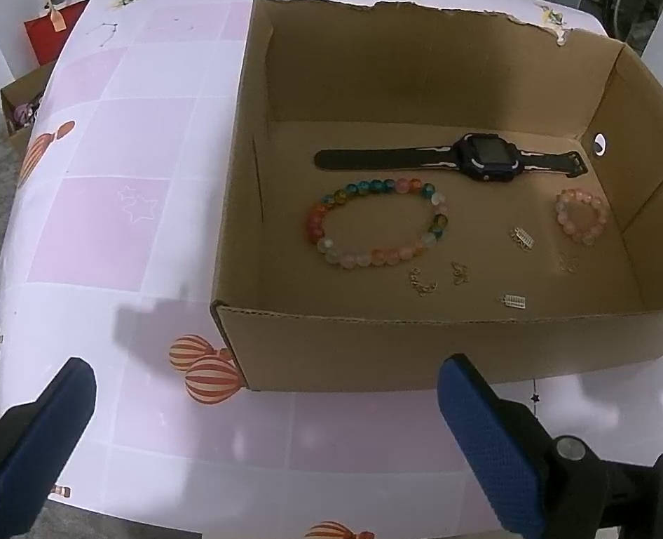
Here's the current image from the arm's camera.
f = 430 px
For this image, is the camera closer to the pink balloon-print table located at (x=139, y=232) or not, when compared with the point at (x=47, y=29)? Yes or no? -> Yes
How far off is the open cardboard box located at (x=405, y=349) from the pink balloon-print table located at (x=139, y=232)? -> 194 mm
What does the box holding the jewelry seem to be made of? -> Brown corrugated cardboard
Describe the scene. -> An open box sits on a table with a pink and white checked cover printed with hot-air balloons. Inside it are a dark watch, a multicolored beaded bracelet, a smaller pink beaded loop and some tiny metallic pieces. Two blue-padded gripper fingers show at the bottom of the view.
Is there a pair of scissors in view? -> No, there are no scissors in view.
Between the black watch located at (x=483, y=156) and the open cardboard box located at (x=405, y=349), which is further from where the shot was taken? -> The black watch
